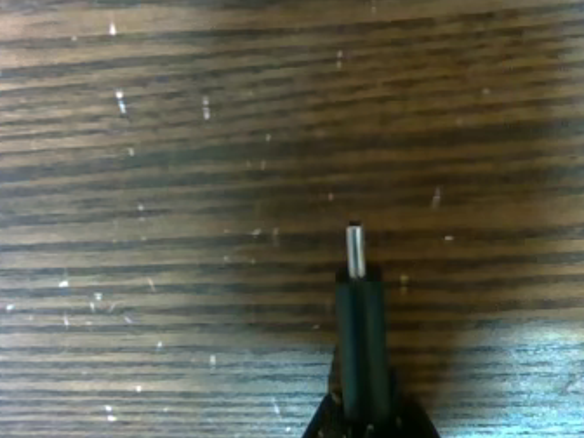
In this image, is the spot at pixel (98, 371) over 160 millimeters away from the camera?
No
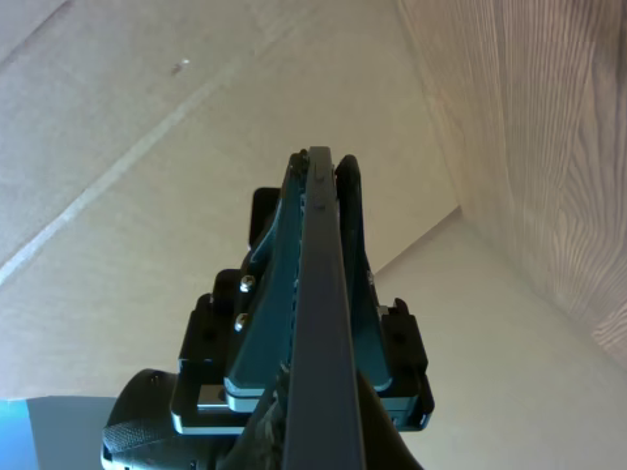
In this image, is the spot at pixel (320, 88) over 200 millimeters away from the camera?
Yes
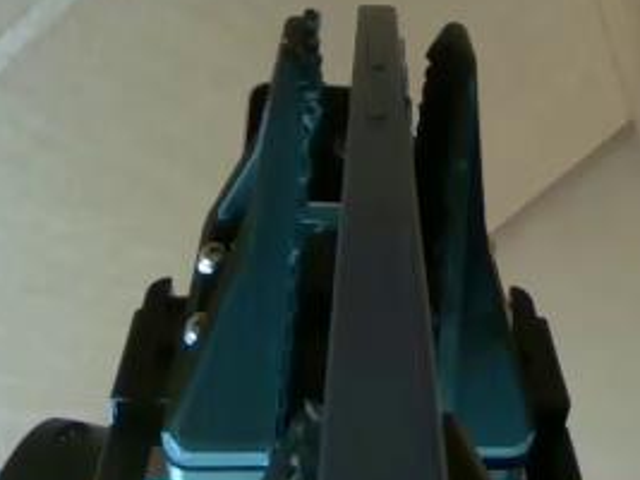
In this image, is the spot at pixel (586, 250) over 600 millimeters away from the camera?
Yes
